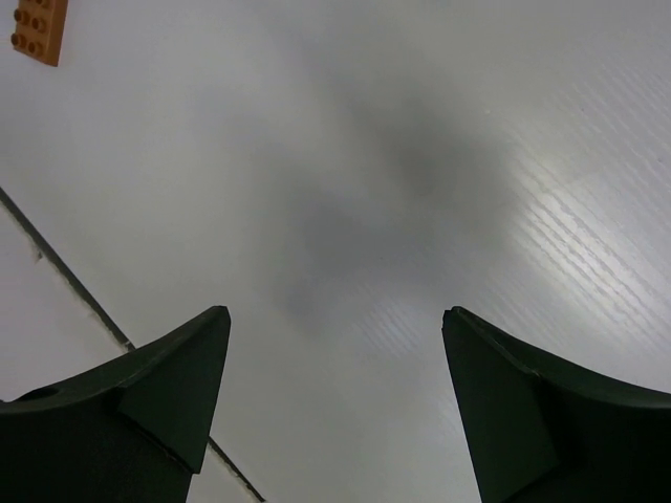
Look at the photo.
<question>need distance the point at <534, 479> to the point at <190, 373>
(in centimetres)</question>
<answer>Around 8.5 cm.</answer>
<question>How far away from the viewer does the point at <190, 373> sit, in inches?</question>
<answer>Depth: 4.3 in.</answer>
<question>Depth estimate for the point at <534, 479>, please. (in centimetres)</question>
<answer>That's 8.2 cm.</answer>
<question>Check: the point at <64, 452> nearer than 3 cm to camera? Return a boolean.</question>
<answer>false</answer>
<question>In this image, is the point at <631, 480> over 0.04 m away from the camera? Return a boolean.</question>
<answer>true</answer>
